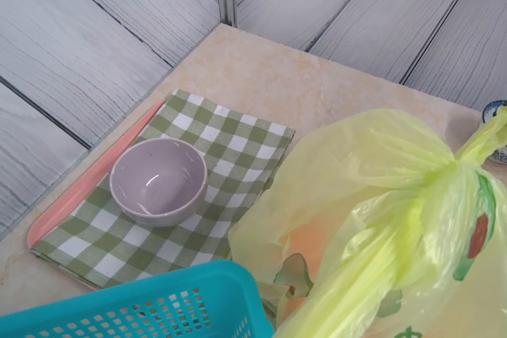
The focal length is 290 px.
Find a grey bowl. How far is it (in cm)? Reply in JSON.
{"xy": [159, 172], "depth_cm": 39.1}
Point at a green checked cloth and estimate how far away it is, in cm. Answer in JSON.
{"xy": [110, 251], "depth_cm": 35.3}
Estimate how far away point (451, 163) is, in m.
0.139
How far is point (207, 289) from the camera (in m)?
0.270
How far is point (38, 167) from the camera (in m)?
0.389
